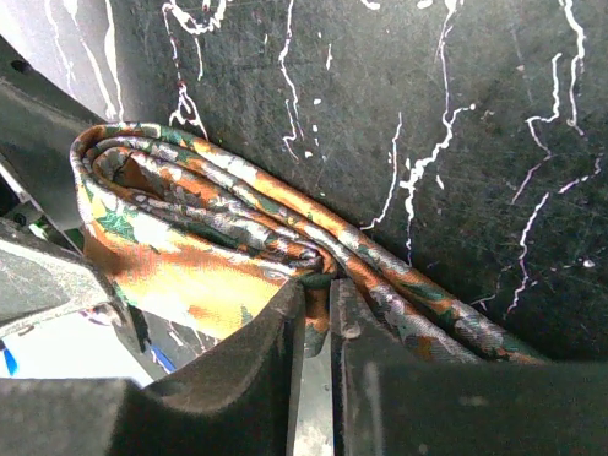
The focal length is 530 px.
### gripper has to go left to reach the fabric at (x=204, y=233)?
Yep

